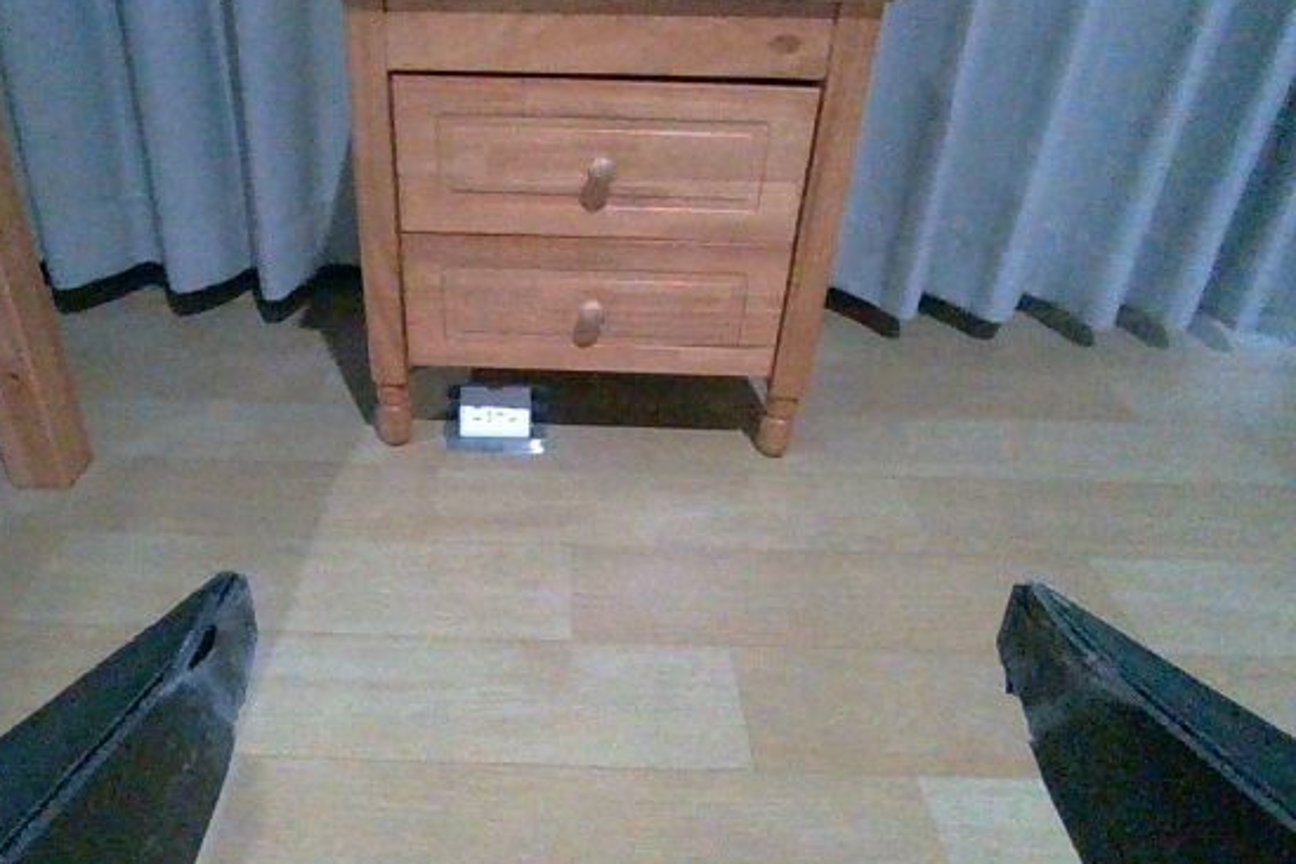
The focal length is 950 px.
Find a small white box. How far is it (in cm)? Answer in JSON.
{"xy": [489, 414], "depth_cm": 104.1}
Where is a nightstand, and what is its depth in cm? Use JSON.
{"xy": [605, 121], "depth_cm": 84.0}
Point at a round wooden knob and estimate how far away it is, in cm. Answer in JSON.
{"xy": [591, 319], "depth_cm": 93.3}
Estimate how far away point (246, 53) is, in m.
1.06
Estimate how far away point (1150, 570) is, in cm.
89.3
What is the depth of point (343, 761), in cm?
68.5
